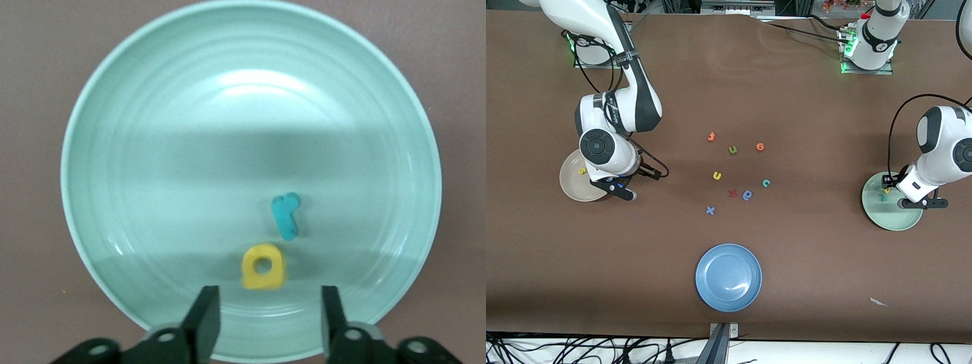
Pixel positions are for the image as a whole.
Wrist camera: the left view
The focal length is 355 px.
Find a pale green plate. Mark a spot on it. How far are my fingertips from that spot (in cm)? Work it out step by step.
Where the fingertips would meet: pixel (269, 304), depth ≈ 16.4 cm
Pale green plate: pixel (224, 129), depth ≈ 19.5 cm
Forward = object depth - fingertip depth = 19.5 - 16.4 = 3.1 cm
Right of the fingertips ≈ -2.7 cm
Down from the fingertips ≈ -8.5 cm
Distance = √(forward² + right² + down²) = √(3.1² + (-2.7)² + (-8.5)²) = 9.4 cm
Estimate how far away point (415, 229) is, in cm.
19.3
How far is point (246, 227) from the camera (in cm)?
20.7
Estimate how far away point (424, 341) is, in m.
0.107
